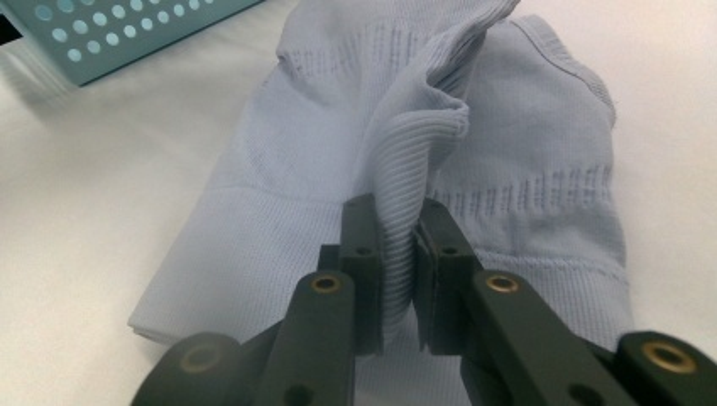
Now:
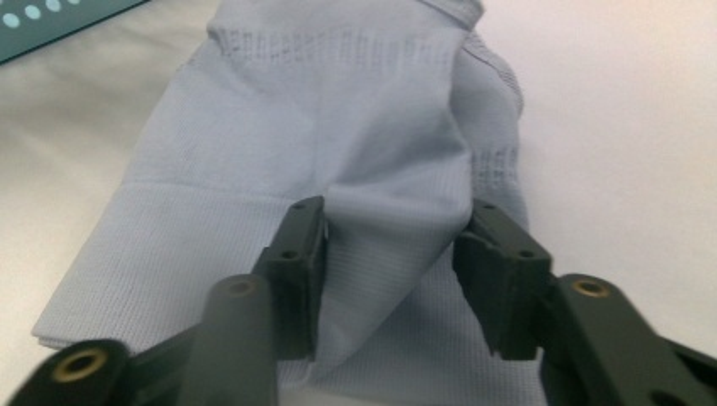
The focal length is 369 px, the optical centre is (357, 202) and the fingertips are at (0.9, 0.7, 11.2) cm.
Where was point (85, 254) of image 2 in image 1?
[174, 254]
